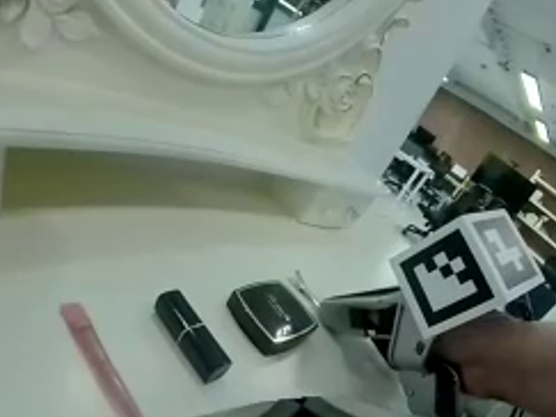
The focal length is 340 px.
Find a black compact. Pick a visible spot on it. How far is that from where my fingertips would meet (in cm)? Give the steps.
Where the fingertips would meet: pixel (313, 397), depth ≈ 11.0 cm
Black compact: pixel (268, 315), depth ≈ 29.7 cm
Forward = object depth - fingertip depth = 29.7 - 11.0 = 18.7 cm
Right of the fingertips ≈ -2.6 cm
Down from the fingertips ≈ 1.3 cm
Distance = √(forward² + right² + down²) = √(18.7² + (-2.6)² + 1.3²) = 18.9 cm
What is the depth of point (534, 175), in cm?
433.9
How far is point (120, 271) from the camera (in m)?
0.276
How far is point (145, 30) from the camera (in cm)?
30.3
